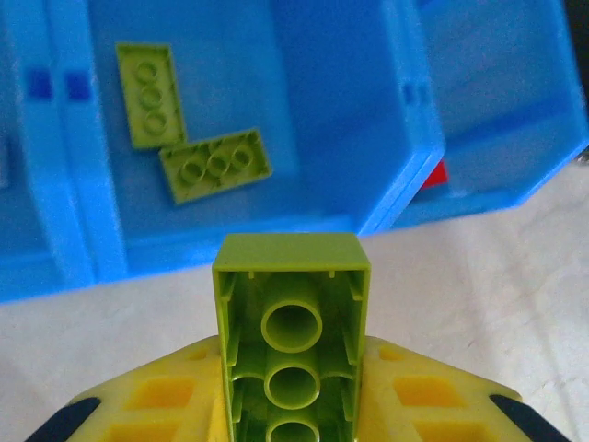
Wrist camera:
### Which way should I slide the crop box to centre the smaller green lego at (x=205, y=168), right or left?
left

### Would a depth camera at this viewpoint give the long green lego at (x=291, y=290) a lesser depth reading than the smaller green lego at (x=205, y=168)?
yes

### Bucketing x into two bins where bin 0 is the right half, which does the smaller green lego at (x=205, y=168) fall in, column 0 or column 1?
column 1

